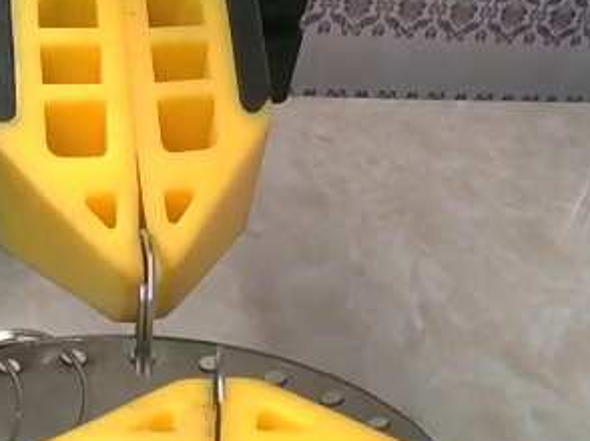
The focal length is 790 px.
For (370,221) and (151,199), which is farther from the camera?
(370,221)

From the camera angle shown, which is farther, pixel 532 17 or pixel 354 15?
pixel 532 17

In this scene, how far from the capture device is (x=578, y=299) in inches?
23.44

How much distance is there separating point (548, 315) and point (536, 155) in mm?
221

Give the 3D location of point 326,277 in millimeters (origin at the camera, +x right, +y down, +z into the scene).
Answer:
(20, 38, 559)

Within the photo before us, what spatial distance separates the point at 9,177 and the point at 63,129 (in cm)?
1.2

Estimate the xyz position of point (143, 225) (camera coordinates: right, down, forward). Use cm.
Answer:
(-2.4, 0.1, 12.5)

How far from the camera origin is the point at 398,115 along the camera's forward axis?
0.765 metres

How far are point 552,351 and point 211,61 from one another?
462mm

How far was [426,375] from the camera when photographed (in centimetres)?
50.7

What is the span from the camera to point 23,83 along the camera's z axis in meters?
0.124

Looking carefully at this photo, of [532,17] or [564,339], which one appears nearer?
[564,339]

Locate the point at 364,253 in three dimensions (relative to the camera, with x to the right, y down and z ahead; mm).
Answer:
(49, 23, 588)

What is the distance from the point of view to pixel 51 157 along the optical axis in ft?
0.400

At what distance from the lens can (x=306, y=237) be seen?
0.589m

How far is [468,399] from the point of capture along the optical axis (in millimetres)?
498

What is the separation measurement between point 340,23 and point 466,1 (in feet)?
0.453

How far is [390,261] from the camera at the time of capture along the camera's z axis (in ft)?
1.920

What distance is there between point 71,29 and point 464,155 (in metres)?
0.625

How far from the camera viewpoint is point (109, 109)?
127mm

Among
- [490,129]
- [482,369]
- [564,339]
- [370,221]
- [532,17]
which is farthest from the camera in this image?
[532,17]

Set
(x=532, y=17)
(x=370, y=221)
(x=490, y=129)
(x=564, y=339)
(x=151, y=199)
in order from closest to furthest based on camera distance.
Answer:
(x=151, y=199) < (x=564, y=339) < (x=370, y=221) < (x=490, y=129) < (x=532, y=17)
